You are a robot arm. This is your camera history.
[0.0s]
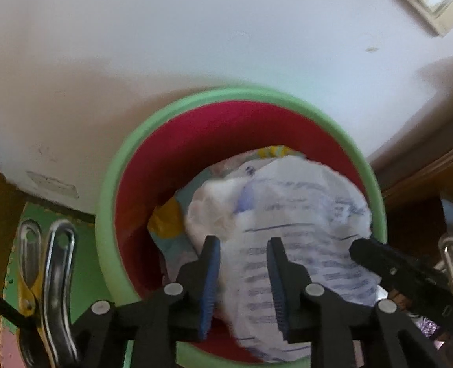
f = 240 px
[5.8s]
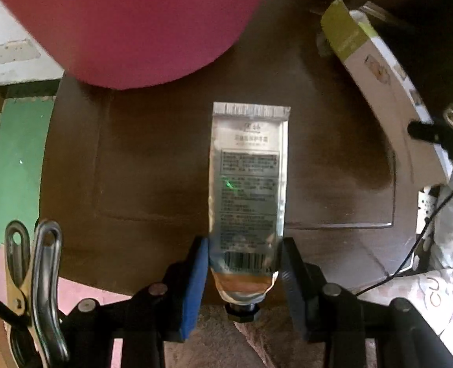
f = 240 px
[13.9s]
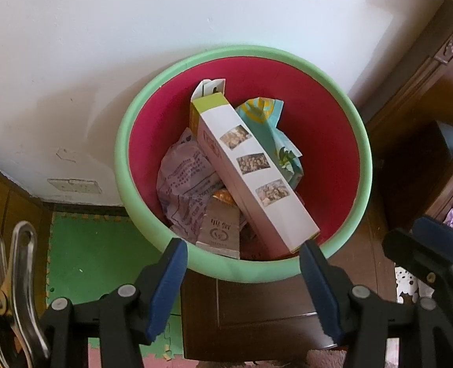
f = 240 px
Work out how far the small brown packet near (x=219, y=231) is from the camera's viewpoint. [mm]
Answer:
217mm
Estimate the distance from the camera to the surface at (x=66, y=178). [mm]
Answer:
558mm
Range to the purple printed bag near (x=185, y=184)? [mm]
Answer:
277mm
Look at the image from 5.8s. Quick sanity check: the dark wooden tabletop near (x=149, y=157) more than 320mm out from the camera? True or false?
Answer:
false
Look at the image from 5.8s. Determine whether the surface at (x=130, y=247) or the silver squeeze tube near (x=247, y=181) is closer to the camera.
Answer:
the silver squeeze tube near (x=247, y=181)
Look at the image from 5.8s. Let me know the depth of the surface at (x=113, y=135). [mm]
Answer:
180mm
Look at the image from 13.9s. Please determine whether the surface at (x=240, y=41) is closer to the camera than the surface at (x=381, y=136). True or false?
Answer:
true
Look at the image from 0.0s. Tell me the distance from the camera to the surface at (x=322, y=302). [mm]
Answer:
69mm
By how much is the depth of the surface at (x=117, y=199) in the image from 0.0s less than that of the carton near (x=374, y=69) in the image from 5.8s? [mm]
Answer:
46mm
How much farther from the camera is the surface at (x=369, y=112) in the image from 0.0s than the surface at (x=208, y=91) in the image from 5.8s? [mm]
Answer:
30mm
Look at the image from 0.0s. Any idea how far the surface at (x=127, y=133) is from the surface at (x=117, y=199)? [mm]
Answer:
191mm
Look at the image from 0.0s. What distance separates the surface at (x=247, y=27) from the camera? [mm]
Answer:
168mm
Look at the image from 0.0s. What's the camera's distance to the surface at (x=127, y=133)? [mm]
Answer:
310mm
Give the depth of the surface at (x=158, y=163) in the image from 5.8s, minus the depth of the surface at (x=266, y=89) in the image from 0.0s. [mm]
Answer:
-34mm
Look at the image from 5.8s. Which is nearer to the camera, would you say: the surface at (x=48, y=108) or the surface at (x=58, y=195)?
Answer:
the surface at (x=58, y=195)
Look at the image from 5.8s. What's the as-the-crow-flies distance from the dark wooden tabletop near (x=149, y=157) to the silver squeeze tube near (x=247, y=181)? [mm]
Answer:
102mm
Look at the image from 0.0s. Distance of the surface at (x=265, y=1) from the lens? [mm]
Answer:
145mm
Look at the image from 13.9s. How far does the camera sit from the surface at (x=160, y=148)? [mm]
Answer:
289mm
